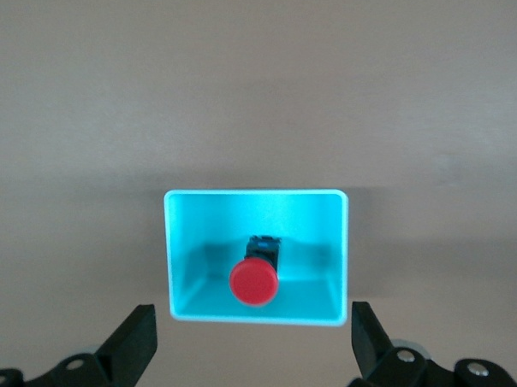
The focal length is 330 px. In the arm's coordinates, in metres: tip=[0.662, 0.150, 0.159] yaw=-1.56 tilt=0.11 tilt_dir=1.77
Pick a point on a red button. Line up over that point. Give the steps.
Red button: pixel (253, 278)
Going straight down, the gripper lands at: (285, 230)
Offset right in the picture ≈ -0.017 m
Offset up in the picture ≈ -0.017 m
Picture right, in the arm's axes = (cos(yaw), sin(yaw)) = (cos(-1.56), sin(-1.56)) = (0.011, -1.000)
Picture up, in the arm's axes = (-sin(yaw), cos(yaw)) = (1.000, 0.011)
Move = offset right × picture right + offset up × picture up = -0.017 × (0.011, -1.000) + (-0.017) × (1.000, 0.011) = (-0.017, 0.017) m
Target = tip + move = (0.662, 0.150) + (-0.017, 0.017) = (0.645, 0.167) m
Distance to move = √((-0.017)² + 0.017²) = 0.024 m
Lined up before moving (within 0.02 m)? 0.024 ≥ 0.02, so no
